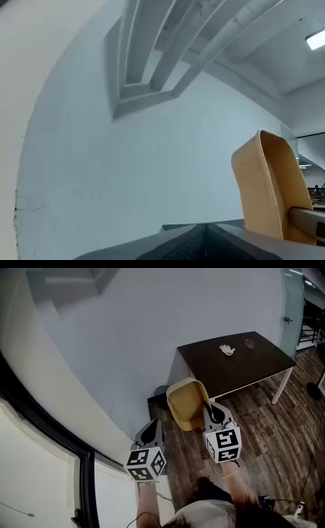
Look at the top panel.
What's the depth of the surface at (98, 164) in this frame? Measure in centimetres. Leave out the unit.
123.7
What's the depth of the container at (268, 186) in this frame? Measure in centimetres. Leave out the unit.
10.0
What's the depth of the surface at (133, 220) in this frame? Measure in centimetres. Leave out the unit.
114.6
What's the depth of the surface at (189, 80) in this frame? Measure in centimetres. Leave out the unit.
130.5
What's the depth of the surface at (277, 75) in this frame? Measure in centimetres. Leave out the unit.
257.7
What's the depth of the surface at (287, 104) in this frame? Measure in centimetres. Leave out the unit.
272.3
